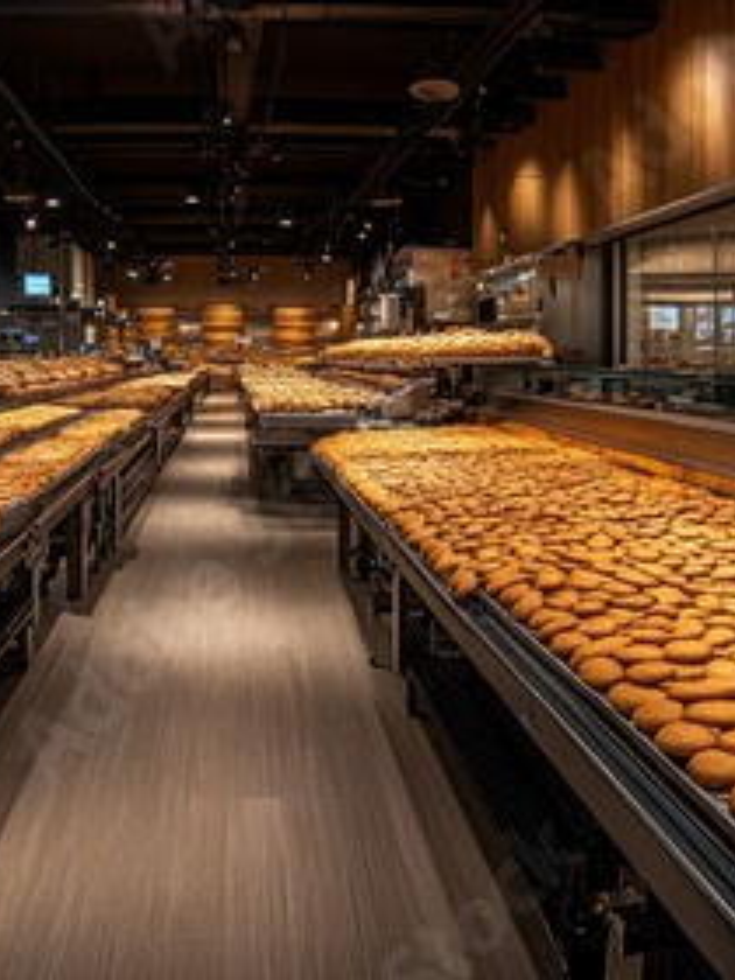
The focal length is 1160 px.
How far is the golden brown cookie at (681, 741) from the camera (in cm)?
172.8
